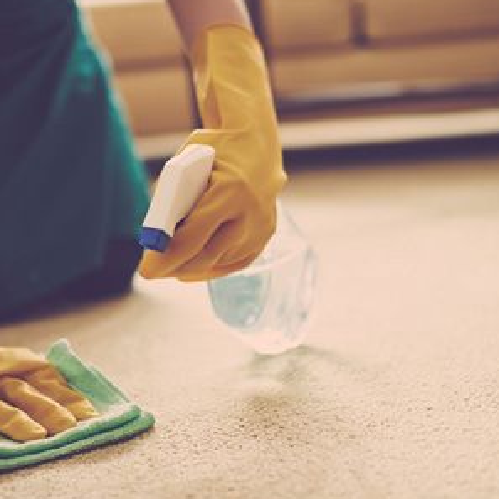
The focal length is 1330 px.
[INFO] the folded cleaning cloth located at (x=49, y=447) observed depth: 1.02 m
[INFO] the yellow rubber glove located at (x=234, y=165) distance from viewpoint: 1.05 m
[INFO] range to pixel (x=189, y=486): 0.96 m
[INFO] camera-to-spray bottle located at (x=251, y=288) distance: 1.26 m
